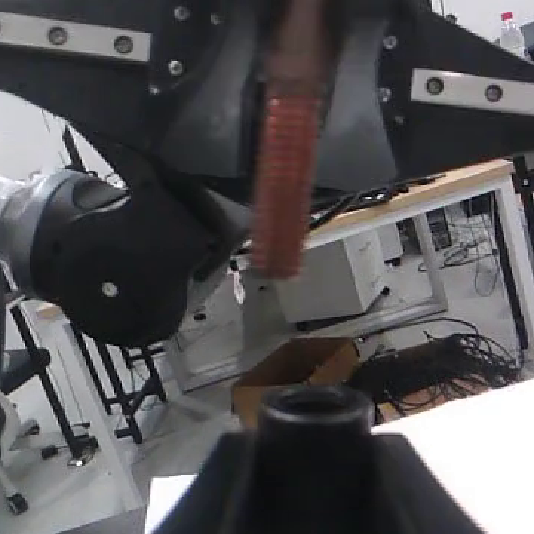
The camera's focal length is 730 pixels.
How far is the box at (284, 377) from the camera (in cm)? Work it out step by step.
Physical size ≈ 42.1 cm
Opposite edges: (233, 404), (354, 342)
Apparent size = √((354 - 233)² + (404 - 342)²) = 136 px
Distance from the camera = focal length · physical size / apparent size = 730 · 42.1 / 136 = 226.0 cm
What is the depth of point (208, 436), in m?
2.61
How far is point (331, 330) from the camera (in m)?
3.12
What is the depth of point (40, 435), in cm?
303.8
